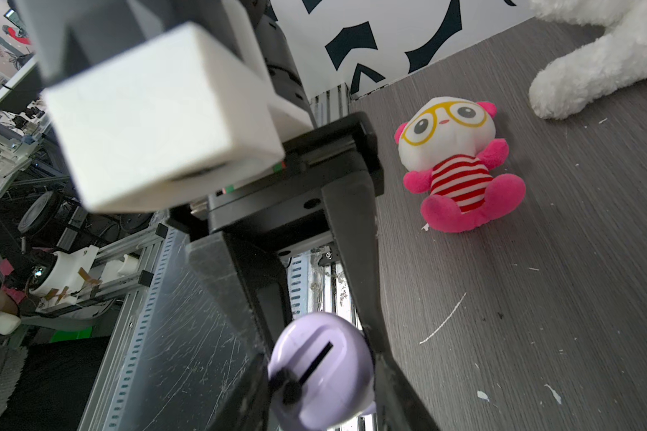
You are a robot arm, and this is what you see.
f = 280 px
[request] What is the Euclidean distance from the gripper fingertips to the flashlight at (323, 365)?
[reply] 0.4 centimeters
